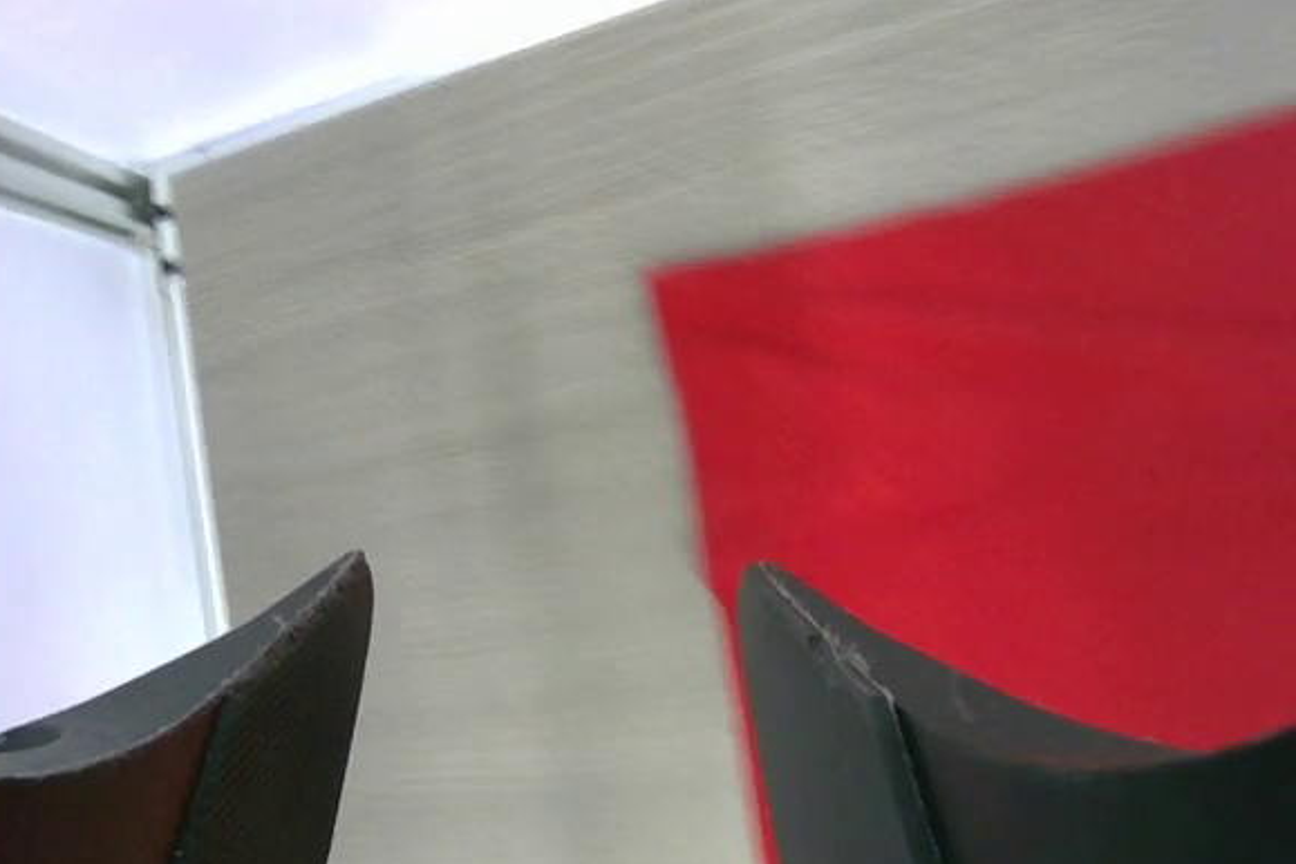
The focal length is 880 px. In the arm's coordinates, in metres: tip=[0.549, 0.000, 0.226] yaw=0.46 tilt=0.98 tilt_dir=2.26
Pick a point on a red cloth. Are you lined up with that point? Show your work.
Red cloth: pixel (1006, 419)
Going straight down, the gripper lands at: (735, 548)
Gap right in the picture ≈ 0.098 m
Gap up in the picture ≈ 0.046 m
Picture right, in the arm's axes = (cos(yaw), sin(yaw)) = (cos(0.46), sin(0.46)) = (0.896, 0.444)
Picture up, in the arm's axes = (-sin(yaw), cos(yaw)) = (-0.444, 0.896)
Move = gap right * picture right + gap up * picture up = 0.098 * (0.896, 0.444) + 0.046 * (-0.444, 0.896) = (0.067, 0.085) m
New position = tip + move = (0.549, 0.000) + (0.067, 0.085) = (0.616, 0.085) m
Distance to move = sqrt(0.067^2 + 0.085^2) = 0.108 m
Lined up (within 0.02 m)? 0.108 >= 0.02, so no
